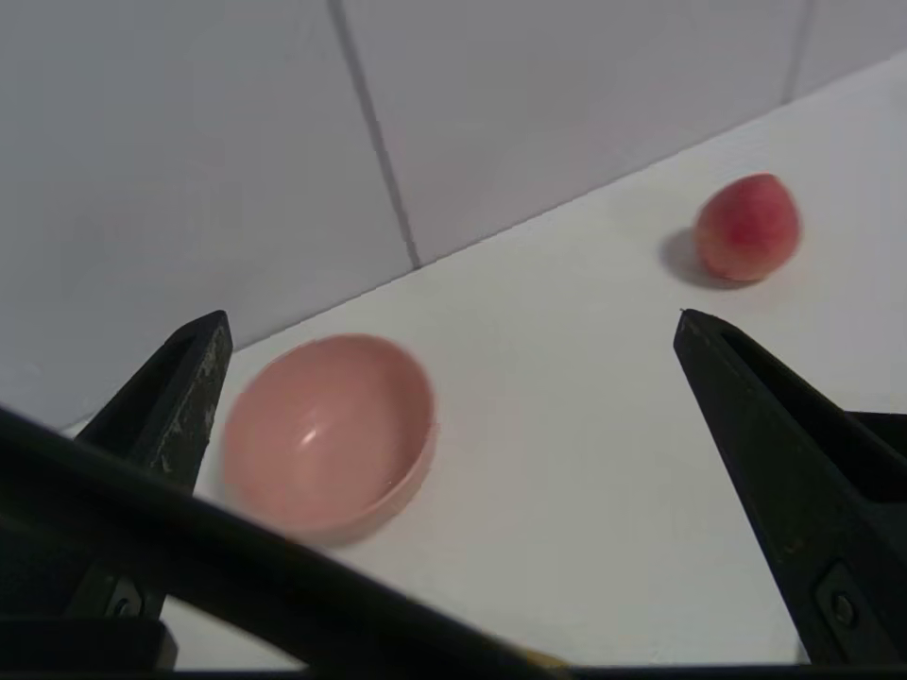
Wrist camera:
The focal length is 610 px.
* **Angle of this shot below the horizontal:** 49 degrees
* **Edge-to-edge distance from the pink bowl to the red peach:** 23 cm
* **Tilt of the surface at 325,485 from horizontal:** 4 degrees
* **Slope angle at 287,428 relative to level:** 56 degrees
